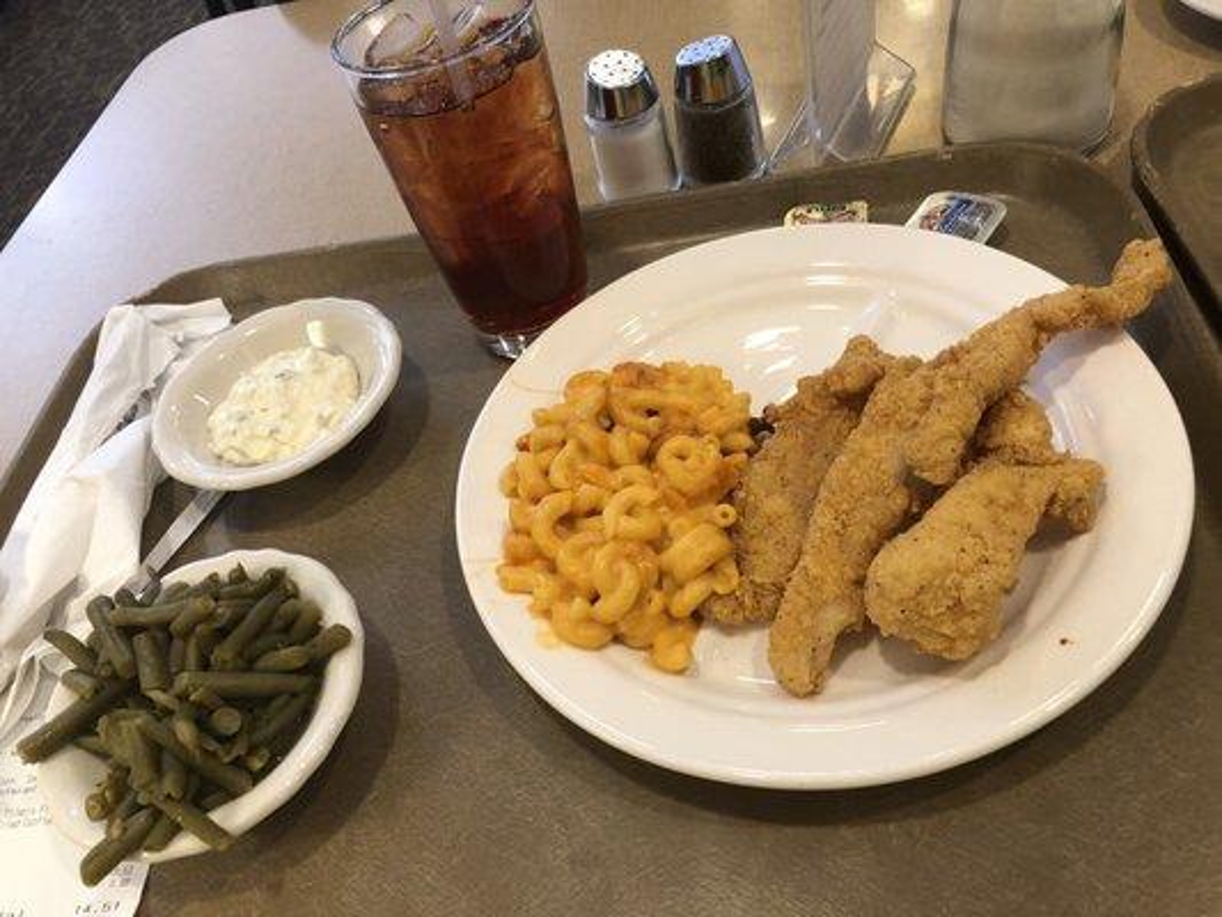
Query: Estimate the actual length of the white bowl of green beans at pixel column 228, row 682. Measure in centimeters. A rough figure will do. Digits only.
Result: 13
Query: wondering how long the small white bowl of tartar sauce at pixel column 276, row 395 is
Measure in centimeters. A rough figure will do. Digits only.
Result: 11
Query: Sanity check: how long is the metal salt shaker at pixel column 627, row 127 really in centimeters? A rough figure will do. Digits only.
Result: 7
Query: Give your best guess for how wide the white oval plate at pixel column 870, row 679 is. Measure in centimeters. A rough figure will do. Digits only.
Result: 25
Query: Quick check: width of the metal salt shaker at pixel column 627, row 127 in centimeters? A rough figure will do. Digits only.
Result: 4
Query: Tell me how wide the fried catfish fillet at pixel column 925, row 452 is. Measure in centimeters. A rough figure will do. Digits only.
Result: 4
